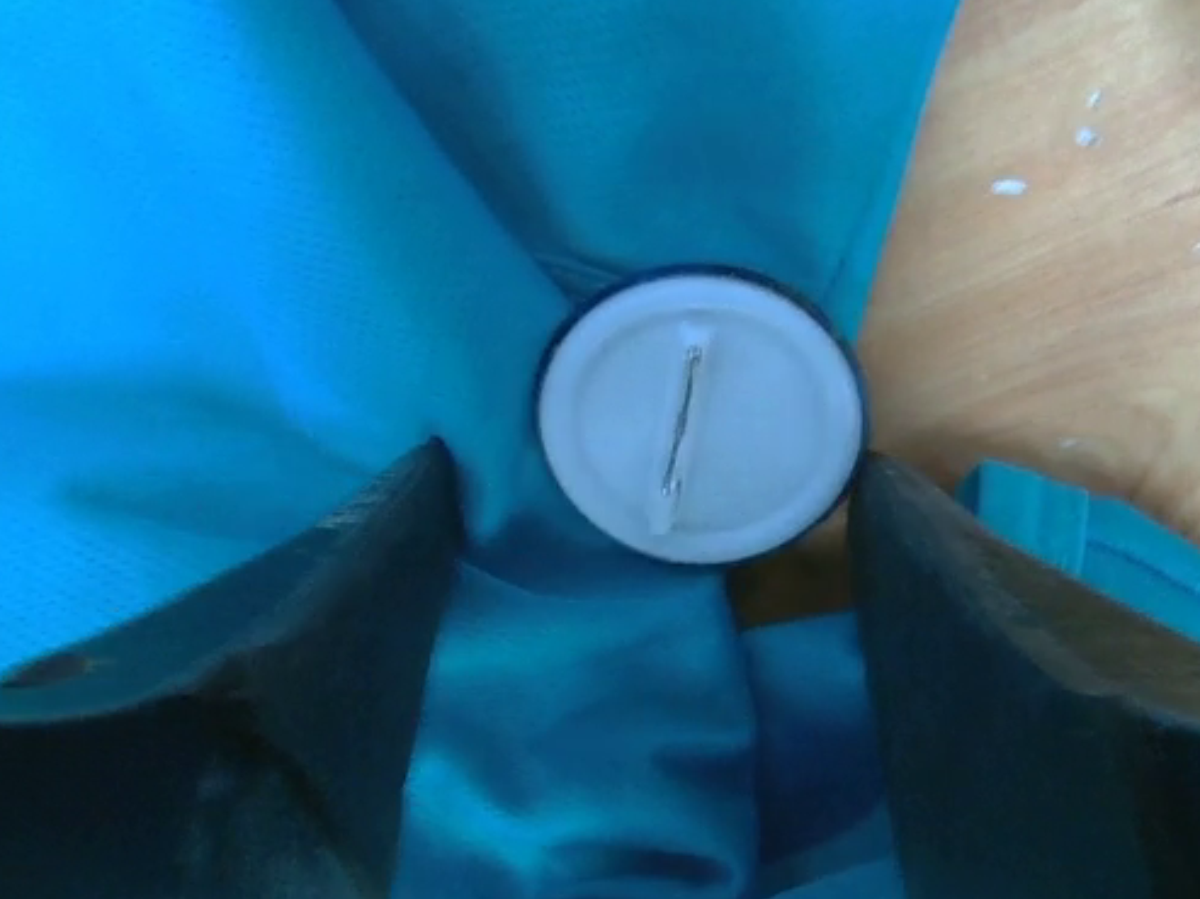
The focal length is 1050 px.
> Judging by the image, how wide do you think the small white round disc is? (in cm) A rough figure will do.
4 cm.
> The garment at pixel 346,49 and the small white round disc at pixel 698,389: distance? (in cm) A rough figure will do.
6 cm.
